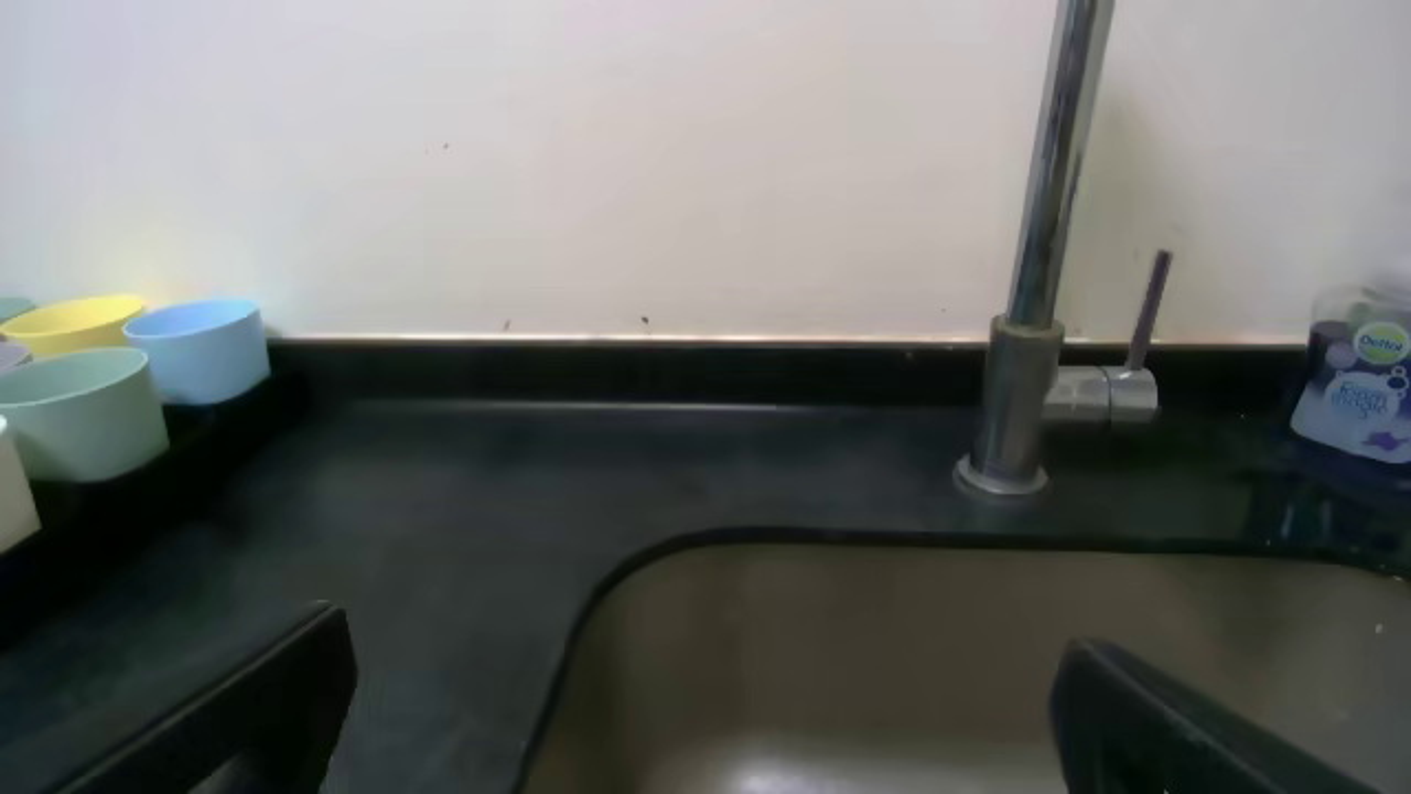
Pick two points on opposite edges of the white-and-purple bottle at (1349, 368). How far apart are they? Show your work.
True size: about 9.7 cm
Opposite edges: (1349, 287), (1349, 453)
Apparent size = 453 - 287 = 166 px
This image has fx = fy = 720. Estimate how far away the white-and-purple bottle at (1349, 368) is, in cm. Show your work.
Depth = focal length * true size / apparent size = 720 * 9.7 / 166 = 42.1 cm
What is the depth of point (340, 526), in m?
0.398
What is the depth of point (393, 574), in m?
0.362
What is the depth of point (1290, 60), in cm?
39.7
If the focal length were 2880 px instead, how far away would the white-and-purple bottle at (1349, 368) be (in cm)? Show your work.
Depth = focal length * true size / apparent size = 2880 * 9.7 / 166 = 168.3 cm
